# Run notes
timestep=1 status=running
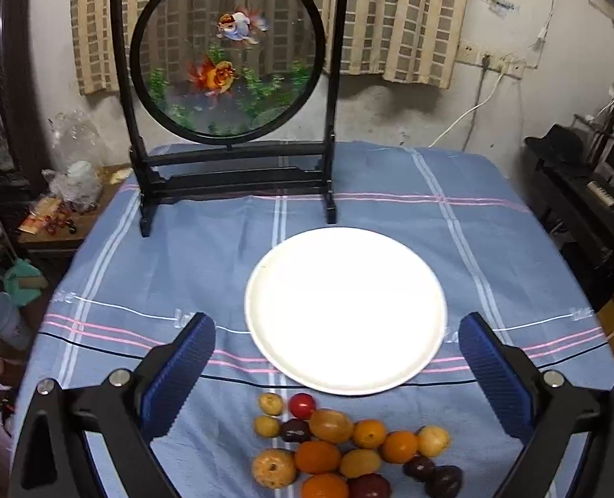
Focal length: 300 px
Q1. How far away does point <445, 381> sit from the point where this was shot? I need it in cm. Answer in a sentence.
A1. Looking through the camera, point <445, 381> is about 32.3 centimetres away.

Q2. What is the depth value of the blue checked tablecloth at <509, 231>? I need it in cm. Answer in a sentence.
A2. From the viewpoint of this photo, the blue checked tablecloth at <509, 231> is 49.0 centimetres away.

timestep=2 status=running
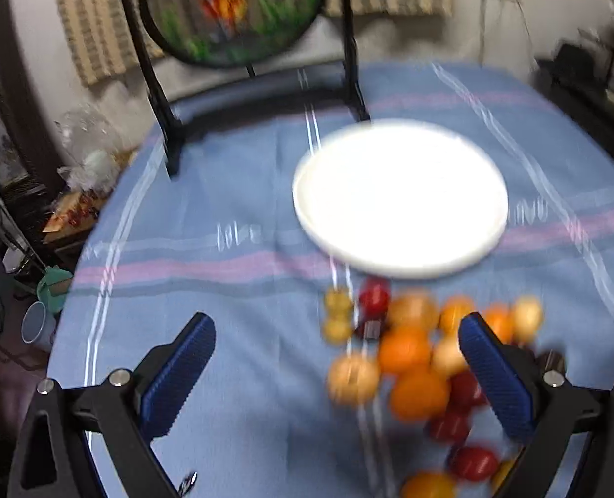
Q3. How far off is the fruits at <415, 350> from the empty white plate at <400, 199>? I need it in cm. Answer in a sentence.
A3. A straight line from the empty white plate at <400, 199> to the fruits at <415, 350> would be 19.8 centimetres long.

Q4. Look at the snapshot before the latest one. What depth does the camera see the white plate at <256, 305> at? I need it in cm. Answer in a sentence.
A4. From where the picture was taken, the white plate at <256, 305> is about 38.0 centimetres away.

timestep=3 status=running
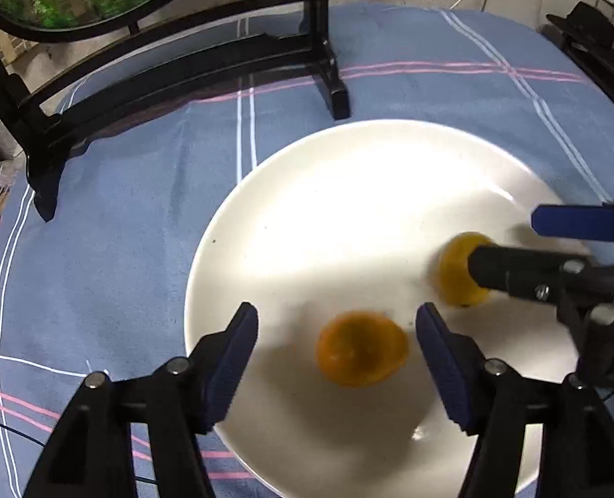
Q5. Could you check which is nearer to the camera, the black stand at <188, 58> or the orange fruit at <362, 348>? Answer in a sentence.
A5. Looking at the black stand at <188, 58> and the orange fruit at <362, 348>, the camera sits closer to the orange fruit.

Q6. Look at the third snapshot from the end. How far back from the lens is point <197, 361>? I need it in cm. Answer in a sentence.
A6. The camera is separated from point <197, 361> by 9.7 centimetres.

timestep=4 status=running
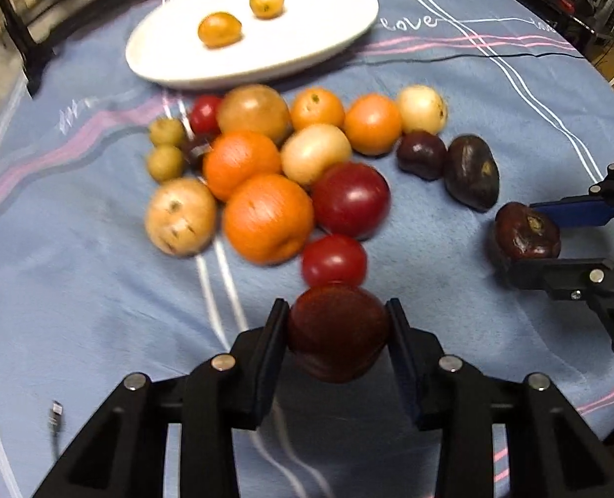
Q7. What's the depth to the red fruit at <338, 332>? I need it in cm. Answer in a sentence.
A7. The red fruit at <338, 332> has a depth from the camera of 9.7 centimetres.

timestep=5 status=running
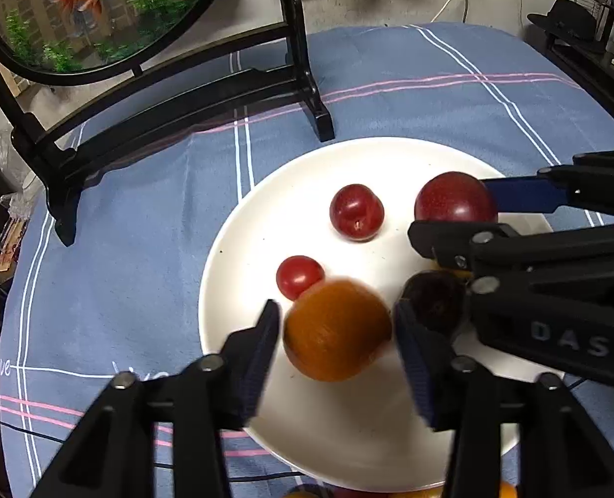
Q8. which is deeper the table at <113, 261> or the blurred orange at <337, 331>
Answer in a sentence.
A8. For the table at <113, 261> versus the blurred orange at <337, 331>, the deeper object is the table.

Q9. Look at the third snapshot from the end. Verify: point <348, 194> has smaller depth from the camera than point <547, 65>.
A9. yes

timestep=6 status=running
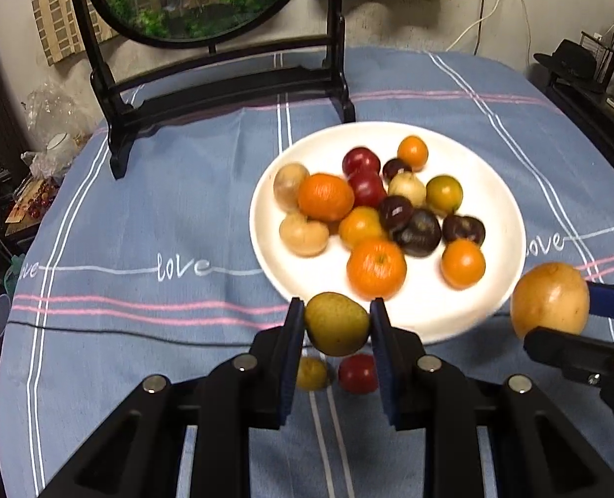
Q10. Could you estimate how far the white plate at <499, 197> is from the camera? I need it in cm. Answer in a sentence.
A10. Relative to the camera, the white plate at <499, 197> sits at a depth of 26.3 centimetres.

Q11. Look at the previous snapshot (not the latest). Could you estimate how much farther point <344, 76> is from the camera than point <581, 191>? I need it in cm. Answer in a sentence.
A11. Point <344, 76> sits deeper in the scene than point <581, 191>, by 25.0 centimetres.

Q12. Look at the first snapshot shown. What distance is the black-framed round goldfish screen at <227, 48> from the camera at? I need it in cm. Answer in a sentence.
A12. Looking through the camera, the black-framed round goldfish screen at <227, 48> is about 36.0 centimetres away.

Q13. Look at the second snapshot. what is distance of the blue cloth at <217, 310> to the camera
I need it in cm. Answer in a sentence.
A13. The camera sees the blue cloth at <217, 310> at a depth of 30.1 centimetres.

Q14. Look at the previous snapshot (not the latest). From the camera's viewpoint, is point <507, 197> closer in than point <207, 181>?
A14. yes

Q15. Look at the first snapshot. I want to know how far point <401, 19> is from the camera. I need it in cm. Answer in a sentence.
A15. The camera is separated from point <401, 19> by 69.4 centimetres.

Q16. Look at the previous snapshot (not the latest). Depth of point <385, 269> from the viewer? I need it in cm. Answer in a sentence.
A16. The distance between the lens and point <385, 269> is 21.2 centimetres.

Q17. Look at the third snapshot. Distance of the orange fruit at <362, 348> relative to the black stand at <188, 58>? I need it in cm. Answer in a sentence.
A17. The direct distance between the black stand at <188, 58> and the orange fruit at <362, 348> works out to 29.0 centimetres.

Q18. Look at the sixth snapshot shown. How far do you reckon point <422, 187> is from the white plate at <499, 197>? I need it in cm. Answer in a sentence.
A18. The vector from point <422, 187> to the white plate at <499, 197> has a length of 9.0 centimetres.

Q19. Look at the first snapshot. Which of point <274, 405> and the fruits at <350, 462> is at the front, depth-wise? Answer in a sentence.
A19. From the camera's viewpoint, the closer of point <274, 405> and the fruits at <350, 462> is the fruits at <350, 462>.

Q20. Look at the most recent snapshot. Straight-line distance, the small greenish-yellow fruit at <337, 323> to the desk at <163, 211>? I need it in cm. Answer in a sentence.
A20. The desk at <163, 211> lies at a distance from the small greenish-yellow fruit at <337, 323> of about 27.5 centimetres.

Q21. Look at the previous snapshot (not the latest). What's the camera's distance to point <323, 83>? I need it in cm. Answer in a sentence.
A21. The depth of point <323, 83> is 34.4 centimetres.

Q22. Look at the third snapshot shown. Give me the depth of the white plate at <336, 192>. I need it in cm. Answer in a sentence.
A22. The white plate at <336, 192> appears at a camera distance of 20.2 centimetres.

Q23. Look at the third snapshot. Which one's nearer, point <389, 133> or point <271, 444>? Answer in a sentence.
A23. Between point <389, 133> and point <271, 444>, the one more in the foreground is point <271, 444>.

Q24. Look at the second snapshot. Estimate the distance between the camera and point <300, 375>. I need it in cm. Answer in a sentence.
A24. The photo places point <300, 375> at a depth of 25.1 centimetres.

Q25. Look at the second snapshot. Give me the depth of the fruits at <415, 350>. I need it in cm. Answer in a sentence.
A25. The fruits at <415, 350> lie at roughly 21.7 centimetres from the camera.

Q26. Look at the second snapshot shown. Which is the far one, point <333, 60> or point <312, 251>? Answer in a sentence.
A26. Depth comparison of point <333, 60> and point <312, 251>: the farther is point <333, 60>.

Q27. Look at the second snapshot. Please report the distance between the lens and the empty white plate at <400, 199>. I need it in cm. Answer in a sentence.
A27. Looking through the camera, the empty white plate at <400, 199> is about 35.4 centimetres away.

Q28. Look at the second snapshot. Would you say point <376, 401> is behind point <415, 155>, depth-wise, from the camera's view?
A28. no

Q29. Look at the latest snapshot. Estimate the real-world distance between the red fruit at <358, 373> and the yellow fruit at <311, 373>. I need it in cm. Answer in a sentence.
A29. A straight line from the red fruit at <358, 373> to the yellow fruit at <311, 373> would be 3.2 centimetres long.

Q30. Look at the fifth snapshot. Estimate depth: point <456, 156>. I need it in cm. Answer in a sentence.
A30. Along the camera's viewing axis, point <456, 156> is 22.0 centimetres out.

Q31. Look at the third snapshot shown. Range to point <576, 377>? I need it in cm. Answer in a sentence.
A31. As far as I can tell, point <576, 377> is 5.5 centimetres from the camera.

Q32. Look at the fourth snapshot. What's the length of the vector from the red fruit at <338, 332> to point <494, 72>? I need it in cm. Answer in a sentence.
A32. A straight line from the red fruit at <338, 332> to point <494, 72> would be 28.4 centimetres long.

